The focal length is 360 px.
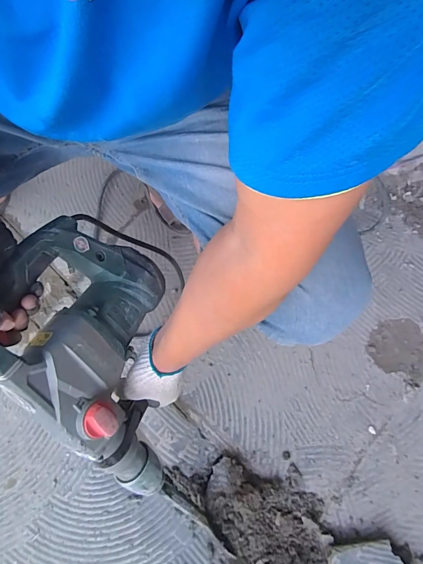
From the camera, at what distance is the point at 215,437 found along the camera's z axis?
66.0 cm

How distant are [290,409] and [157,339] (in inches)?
13.63

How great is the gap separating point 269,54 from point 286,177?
0.064 meters

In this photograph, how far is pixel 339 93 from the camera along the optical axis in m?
0.156

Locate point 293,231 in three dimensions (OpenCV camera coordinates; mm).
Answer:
(50, -33, 238)

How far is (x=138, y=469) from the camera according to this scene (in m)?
0.474

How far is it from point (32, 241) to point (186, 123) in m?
0.218

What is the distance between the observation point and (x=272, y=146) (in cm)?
18.7

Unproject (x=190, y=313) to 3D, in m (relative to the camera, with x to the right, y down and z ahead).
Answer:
(-0.023, 0.031, 0.363)

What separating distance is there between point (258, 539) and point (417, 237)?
62.5 centimetres

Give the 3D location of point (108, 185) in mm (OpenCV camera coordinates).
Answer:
(-220, -206, 739)

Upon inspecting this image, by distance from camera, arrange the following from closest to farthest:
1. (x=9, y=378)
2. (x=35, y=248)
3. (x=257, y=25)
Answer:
(x=257, y=25) → (x=9, y=378) → (x=35, y=248)

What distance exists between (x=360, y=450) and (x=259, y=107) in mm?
667

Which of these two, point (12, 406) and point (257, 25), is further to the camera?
point (12, 406)

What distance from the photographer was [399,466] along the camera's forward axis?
2.229 feet

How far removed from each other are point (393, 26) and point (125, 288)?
0.385 metres

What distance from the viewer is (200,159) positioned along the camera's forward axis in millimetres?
391

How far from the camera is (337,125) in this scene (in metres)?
0.170

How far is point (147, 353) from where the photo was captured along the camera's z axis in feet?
1.503

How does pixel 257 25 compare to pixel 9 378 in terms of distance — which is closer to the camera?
pixel 257 25

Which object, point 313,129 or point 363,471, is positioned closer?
point 313,129

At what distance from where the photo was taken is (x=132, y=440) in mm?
472

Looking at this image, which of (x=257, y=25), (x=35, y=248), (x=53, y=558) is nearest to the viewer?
(x=257, y=25)
